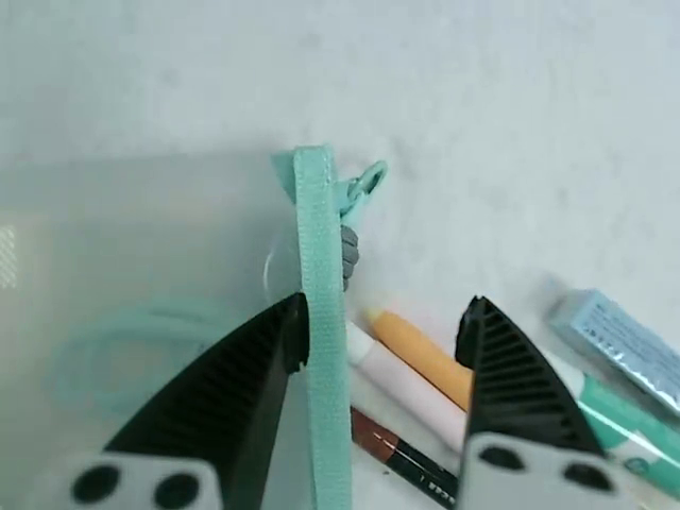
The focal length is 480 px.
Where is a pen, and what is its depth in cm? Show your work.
Position in the image: (414, 352)
Edges: (411, 367), (433, 341)
Size in pixels = √((433 - 411)² + (367 - 341)²) = 34 px
Real size ≈ 1.2 cm
Depth = focal length × real size / size in pixels = 480 × 1.2 / 34 = 16.9 cm
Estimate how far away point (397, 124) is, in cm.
19.5
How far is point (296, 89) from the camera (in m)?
0.201
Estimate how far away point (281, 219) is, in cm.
19.3
